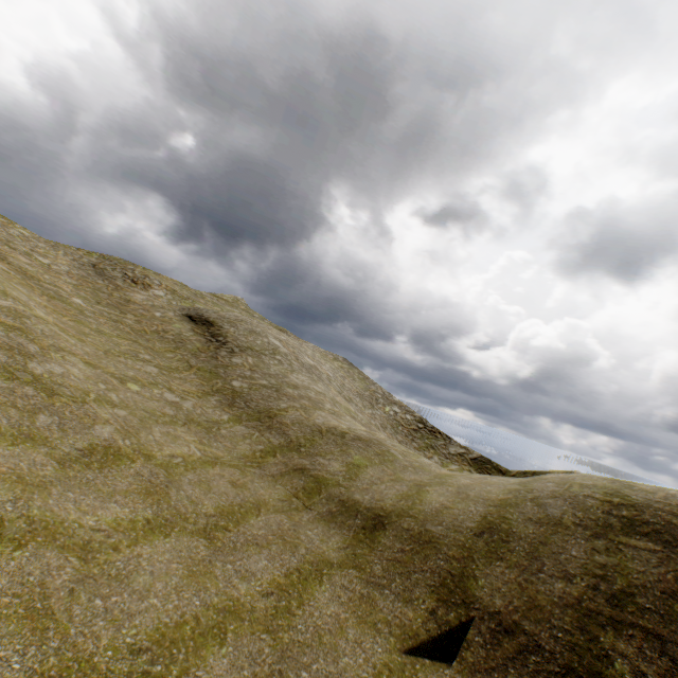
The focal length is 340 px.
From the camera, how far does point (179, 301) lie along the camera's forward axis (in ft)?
121

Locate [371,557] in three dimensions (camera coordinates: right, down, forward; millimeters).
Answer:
(978, 6619, 10258)

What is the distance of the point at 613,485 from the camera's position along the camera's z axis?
13469mm

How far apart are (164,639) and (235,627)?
57.5 inches

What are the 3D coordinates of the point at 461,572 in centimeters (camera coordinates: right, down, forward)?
(354, 675, 980)

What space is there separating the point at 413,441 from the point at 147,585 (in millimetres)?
32646

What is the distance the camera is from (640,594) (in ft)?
29.2

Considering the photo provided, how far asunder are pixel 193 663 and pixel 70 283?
27668 millimetres

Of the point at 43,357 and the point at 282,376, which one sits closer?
the point at 43,357

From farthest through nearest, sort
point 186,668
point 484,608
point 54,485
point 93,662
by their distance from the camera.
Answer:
1. point 484,608
2. point 54,485
3. point 186,668
4. point 93,662

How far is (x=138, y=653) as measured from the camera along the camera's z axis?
598 centimetres

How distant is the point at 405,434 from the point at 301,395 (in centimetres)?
1852

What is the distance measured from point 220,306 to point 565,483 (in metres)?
47.4

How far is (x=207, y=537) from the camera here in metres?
9.40

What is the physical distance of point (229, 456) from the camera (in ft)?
47.0

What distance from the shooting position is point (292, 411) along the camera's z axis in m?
19.8

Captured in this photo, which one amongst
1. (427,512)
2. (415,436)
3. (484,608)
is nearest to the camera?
(484,608)

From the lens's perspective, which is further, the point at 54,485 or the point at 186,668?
the point at 54,485

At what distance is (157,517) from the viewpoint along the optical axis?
30.3ft

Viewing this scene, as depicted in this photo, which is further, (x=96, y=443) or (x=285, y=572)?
(x=96, y=443)

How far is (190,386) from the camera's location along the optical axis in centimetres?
1933

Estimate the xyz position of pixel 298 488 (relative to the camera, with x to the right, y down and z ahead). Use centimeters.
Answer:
(-163, 599, 1355)

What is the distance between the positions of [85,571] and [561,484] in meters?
15.8
